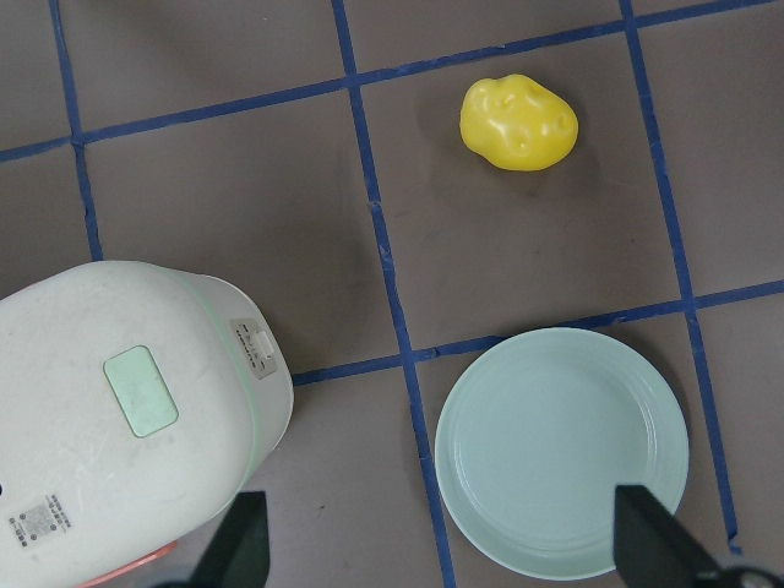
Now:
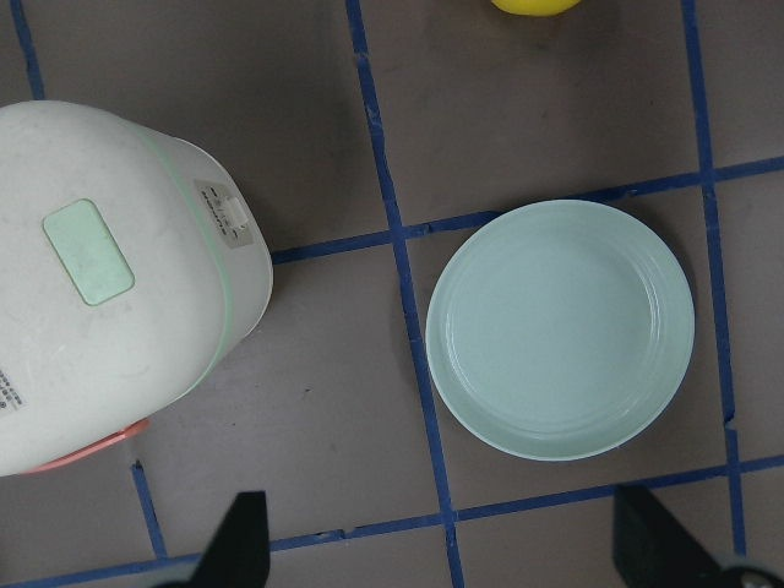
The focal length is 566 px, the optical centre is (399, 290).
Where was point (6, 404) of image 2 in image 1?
[56, 527]
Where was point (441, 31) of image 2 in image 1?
[444, 182]
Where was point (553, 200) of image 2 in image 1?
[547, 327]
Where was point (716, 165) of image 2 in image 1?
[695, 294]
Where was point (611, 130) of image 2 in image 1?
[598, 264]
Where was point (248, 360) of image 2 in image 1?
[267, 477]
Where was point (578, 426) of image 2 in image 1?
[585, 544]
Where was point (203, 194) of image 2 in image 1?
[237, 332]
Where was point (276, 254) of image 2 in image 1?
[297, 376]
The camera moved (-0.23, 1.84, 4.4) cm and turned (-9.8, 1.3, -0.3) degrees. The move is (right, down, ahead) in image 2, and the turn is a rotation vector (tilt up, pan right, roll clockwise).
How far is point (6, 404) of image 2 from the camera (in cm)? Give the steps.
In image 1: (56, 527)
Lens distortion: small
Corrected for the turn = (56, 527) rotated by (9.8, -1.3, 0.3) degrees = (56, 421)
Disparity in x = 56 - 6 = 50 px
Pixels from centre = 56 - 399 = -343 px
Depth = (focal length · move right - pixels from centre · move ahead) / disparity = (566 · (-0.23) - (-343) · 4.4) / 50 = (-130.18 - (-1509.2)) / 50 = 1379.02 / 50 = 27.6 cm
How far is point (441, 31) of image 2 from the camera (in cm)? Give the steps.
In image 1: (444, 182)
Lens distortion: small
Corrected for the turn = (444, 182) rotated by (9.8, -1.3, 0.3) degrees = (434, 78)
Disparity in y = 78 - 31 = 47 px
Pixels from centre = 78 - 290 = -212 px
Depth = (focal length · move down - pixels from centre · move ahead) / disparity = (566 · 1.84 - (-212) · 4.4) / 47 = (1041.44 - (-932.8)) / 47 = 1974.24 / 47 = 42.0 cm
